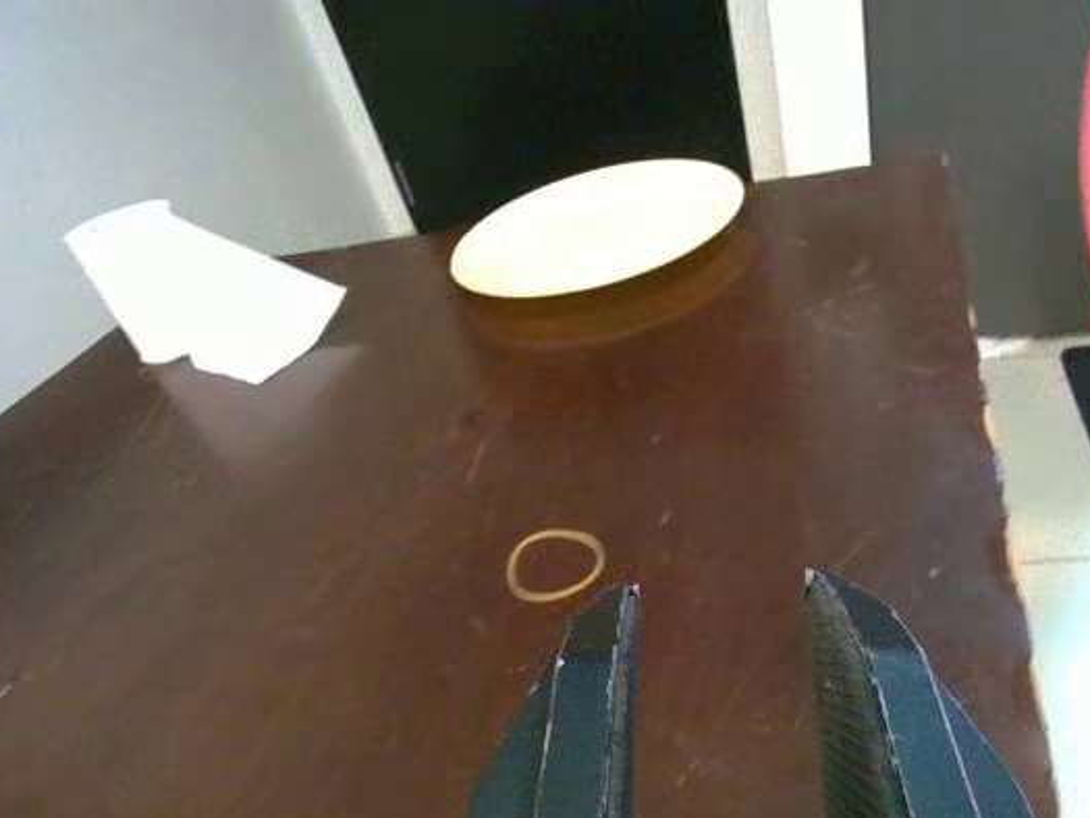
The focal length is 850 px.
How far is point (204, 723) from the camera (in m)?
0.32
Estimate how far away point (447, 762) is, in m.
0.28
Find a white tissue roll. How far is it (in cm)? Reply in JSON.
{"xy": [192, 291], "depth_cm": 58.5}
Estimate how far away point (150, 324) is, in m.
0.60
